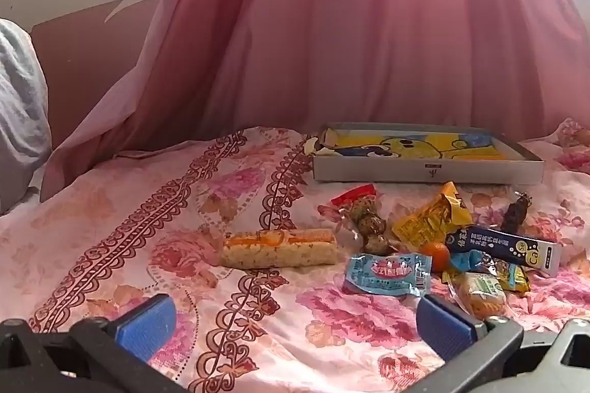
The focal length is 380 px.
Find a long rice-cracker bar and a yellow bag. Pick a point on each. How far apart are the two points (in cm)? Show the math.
Long rice-cracker bar: pixel (278, 247), depth ≈ 40.4 cm
Yellow bag: pixel (430, 217), depth ≈ 45.4 cm
Offset in the image plane ≈ 19.1 cm
Depth offset = 45.4 − 40.4 = 5.0 cm
Distance = √(offset in the image plane² + depth offset²) = √(19.1² + 5.0²) = 19.7 cm
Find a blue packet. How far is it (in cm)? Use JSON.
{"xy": [388, 272], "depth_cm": 38.6}
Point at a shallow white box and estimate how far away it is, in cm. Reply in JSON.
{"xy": [425, 171], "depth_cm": 49.6}
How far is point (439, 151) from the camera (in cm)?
65.3
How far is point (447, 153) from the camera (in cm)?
63.4
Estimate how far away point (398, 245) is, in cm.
44.0
